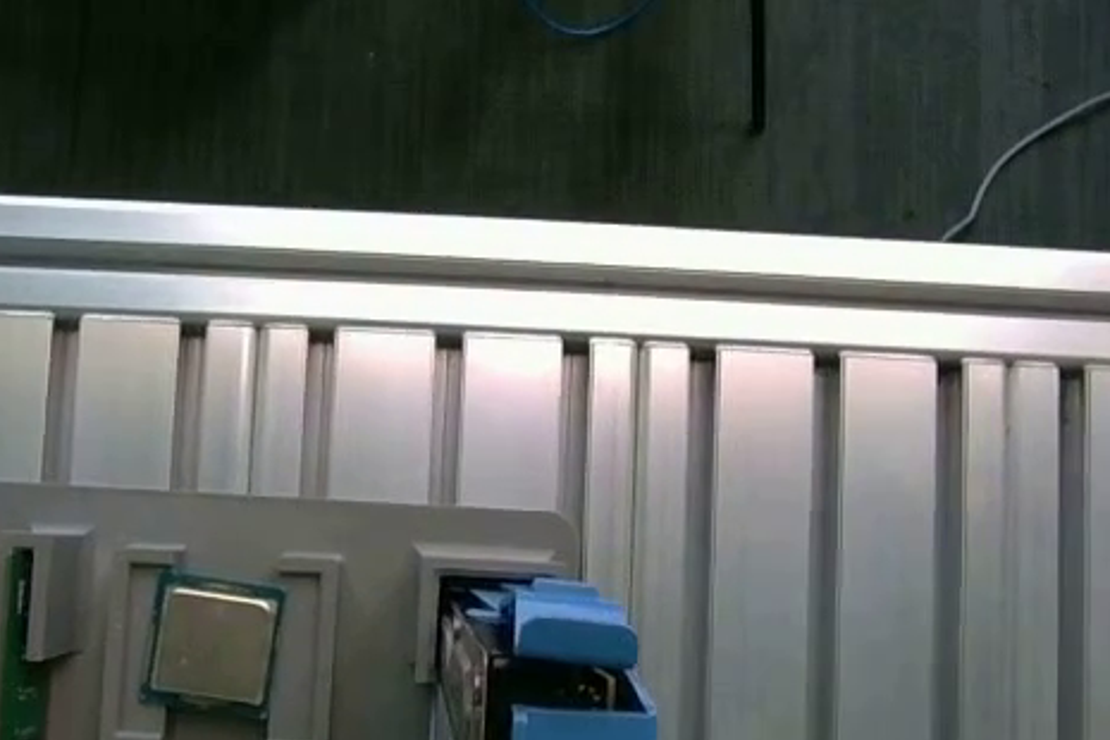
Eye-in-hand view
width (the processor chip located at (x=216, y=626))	1.4 inches
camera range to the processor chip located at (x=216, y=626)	10.5 inches
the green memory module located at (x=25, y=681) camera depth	10.3 inches
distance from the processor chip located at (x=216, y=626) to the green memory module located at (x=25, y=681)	2.1 inches
